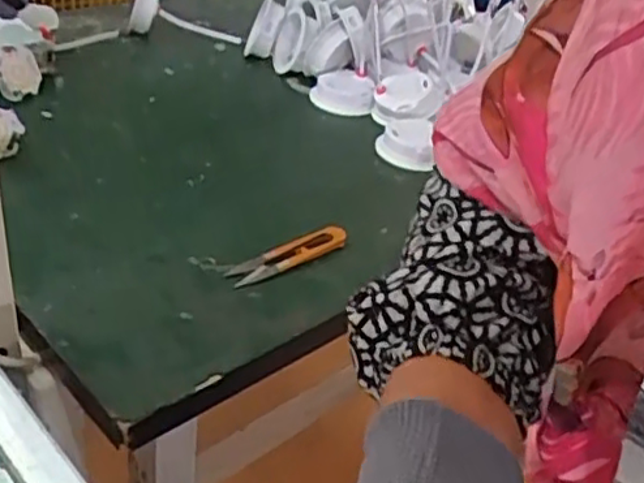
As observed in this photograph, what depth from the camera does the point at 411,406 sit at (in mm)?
263

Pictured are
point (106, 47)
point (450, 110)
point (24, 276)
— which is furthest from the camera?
point (106, 47)

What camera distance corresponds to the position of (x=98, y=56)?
34.45 inches

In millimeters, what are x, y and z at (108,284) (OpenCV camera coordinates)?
(-148, 30, 534)

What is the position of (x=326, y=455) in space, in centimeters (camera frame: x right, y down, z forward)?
(0.7, 34.2, 122.9)

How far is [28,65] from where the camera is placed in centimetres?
74.4

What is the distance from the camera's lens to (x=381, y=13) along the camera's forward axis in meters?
0.907

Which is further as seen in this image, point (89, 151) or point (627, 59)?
point (89, 151)

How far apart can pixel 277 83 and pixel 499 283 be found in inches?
25.36

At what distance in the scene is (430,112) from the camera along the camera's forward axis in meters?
0.812

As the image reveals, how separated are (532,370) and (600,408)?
0.061 metres

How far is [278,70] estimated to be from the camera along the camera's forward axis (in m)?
0.940

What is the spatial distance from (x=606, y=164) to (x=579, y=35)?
4.9 cm

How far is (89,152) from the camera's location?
0.674m

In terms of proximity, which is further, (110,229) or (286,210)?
(286,210)

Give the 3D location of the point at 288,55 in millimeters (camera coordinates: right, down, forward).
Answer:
(-40, -225, 923)

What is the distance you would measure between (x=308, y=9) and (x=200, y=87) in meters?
0.197

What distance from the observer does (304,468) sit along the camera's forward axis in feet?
3.976

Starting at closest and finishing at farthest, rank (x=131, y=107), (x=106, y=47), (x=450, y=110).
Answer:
(x=450, y=110)
(x=131, y=107)
(x=106, y=47)

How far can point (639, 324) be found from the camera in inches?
12.73

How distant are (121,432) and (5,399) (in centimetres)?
7.3

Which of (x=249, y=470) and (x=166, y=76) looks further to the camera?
(x=249, y=470)

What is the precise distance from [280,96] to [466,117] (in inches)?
20.93
